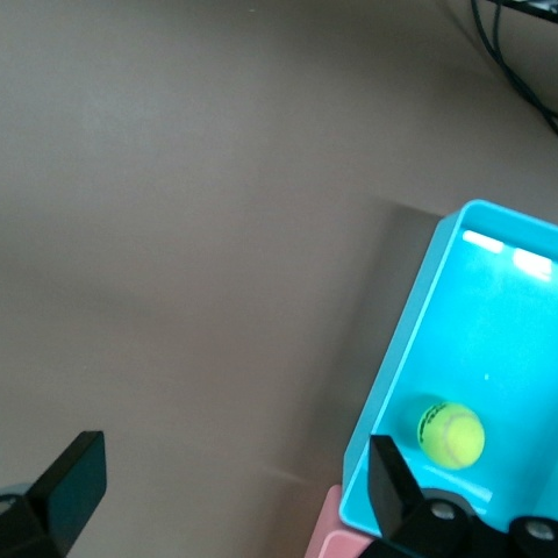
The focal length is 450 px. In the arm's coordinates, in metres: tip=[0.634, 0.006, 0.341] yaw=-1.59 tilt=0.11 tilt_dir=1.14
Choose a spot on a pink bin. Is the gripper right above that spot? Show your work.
Pink bin: pixel (333, 539)
Where the gripper would land: (288, 310)
Error right in the image ≈ 0.047 m
Error up in the image ≈ -0.227 m
Image right, in the arm's axes = (cos(yaw), sin(yaw)) = (cos(-1.59), sin(-1.59)) = (-0.019, -1.000)
Image up, in the arm's axes = (-sin(yaw), cos(yaw)) = (1.000, -0.019)
Move = error right · image right + error up · image up = 0.047 · (-0.019, -1.000) + (-0.227) · (1.000, -0.019) = (-0.228, -0.043) m
New position = tip + move = (0.634, 0.006) + (-0.228, -0.043) = (0.406, -0.037) m
Length of the move = √((-0.228)² + (-0.043)²) = 0.232 m
Lined up (within 0.02 m)? 0.232 ≥ 0.02, so no
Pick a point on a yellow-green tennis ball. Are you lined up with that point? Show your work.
Yellow-green tennis ball: pixel (449, 430)
Where the gripper would land: (288, 310)
Error right in the image ≈ 0.162 m
Error up in the image ≈ -0.112 m
Image right, in the arm's axes = (cos(yaw), sin(yaw)) = (cos(-1.59), sin(-1.59)) = (-0.019, -1.000)
Image up, in the arm's axes = (-sin(yaw), cos(yaw)) = (1.000, -0.019)
Move = error right · image right + error up · image up = 0.162 · (-0.019, -1.000) + (-0.112) · (1.000, -0.019) = (-0.115, -0.160) m
New position = tip + move = (0.634, 0.006) + (-0.115, -0.160) = (0.519, -0.154) m
Length of the move = √((-0.115)² + (-0.160)²) = 0.197 m
Lined up (within 0.02 m)? 0.197 ≥ 0.02, so no
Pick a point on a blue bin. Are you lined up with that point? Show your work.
Blue bin: pixel (519, 324)
Where the gripper would land: (288, 310)
Error right in the image ≈ 0.254 m
Error up in the image ≈ -0.017 m
Image right, in the arm's axes = (cos(yaw), sin(yaw)) = (cos(-1.59), sin(-1.59)) = (-0.019, -1.000)
Image up, in the arm's axes = (-sin(yaw), cos(yaw)) = (1.000, -0.019)
Move = error right · image right + error up · image up = 0.254 · (-0.019, -1.000) + (-0.017) · (1.000, -0.019) = (-0.022, -0.254) m
New position = tip + move = (0.634, 0.006) + (-0.022, -0.254) = (0.612, -0.248) m
Length of the move = √((-0.022)² + (-0.254)²) = 0.255 m
Lined up (within 0.02 m)? 0.255 ≥ 0.02, so no
